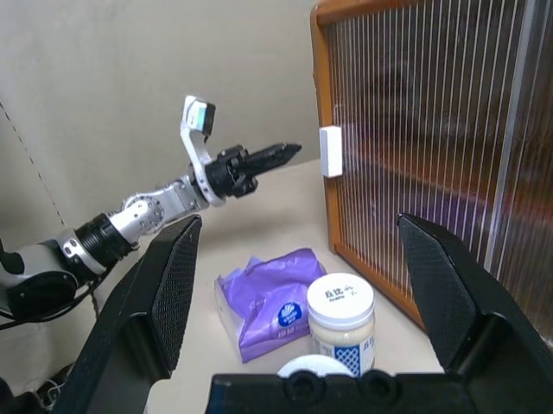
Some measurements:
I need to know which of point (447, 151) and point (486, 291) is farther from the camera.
point (447, 151)
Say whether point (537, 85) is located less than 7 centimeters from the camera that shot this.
no
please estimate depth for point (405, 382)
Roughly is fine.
about 6 centimeters
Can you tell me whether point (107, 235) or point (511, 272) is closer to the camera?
point (511, 272)
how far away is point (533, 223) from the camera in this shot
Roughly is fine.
about 20 centimeters
